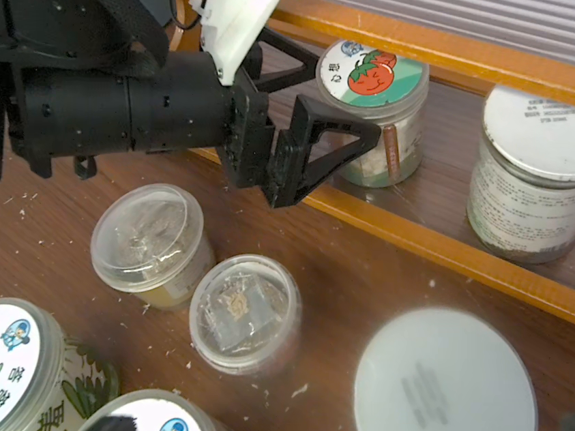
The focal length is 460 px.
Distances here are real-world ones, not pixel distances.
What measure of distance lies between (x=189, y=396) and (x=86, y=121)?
0.196 metres

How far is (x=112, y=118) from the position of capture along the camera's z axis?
261 mm

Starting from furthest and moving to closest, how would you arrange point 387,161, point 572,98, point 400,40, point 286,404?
point 387,161, point 286,404, point 400,40, point 572,98

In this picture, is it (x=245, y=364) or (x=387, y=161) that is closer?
(x=245, y=364)

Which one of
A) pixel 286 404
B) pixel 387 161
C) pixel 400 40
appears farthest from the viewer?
pixel 387 161

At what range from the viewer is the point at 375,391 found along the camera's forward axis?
8.98 inches

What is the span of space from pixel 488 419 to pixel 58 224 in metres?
0.403

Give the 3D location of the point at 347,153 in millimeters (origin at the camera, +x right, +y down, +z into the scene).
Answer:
(43, -40, 309)

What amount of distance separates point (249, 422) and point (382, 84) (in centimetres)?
24.3

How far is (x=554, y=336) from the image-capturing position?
314 millimetres

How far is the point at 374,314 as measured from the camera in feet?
1.148

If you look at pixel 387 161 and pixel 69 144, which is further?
pixel 387 161

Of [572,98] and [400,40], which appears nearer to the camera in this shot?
[572,98]

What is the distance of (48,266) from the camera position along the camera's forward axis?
17.09 inches

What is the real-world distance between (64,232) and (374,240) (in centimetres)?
28.9

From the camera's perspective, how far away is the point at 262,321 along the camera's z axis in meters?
0.298

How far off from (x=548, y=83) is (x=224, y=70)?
181 millimetres

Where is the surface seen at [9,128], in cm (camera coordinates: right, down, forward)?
(-14.9, -4.5, 26.2)

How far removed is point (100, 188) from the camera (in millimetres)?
472

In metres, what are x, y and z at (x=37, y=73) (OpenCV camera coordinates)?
(-0.128, -0.070, 0.245)

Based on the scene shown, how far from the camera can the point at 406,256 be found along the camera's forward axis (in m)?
0.369

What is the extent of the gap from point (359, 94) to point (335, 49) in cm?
5.5

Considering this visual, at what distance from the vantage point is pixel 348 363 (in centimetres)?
33.5
